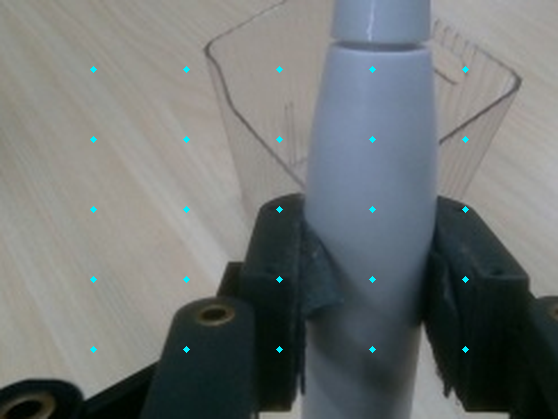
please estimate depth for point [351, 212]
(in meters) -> 0.084 meters
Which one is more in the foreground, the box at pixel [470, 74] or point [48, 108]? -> the box at pixel [470, 74]
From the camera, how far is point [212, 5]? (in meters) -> 0.428 meters
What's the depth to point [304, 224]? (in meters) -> 0.093 meters
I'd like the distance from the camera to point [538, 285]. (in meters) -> 0.261 meters
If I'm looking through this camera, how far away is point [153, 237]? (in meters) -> 0.291 meters
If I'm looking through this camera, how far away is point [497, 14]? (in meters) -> 0.409 meters
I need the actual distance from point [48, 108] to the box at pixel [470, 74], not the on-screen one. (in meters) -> 0.287 meters
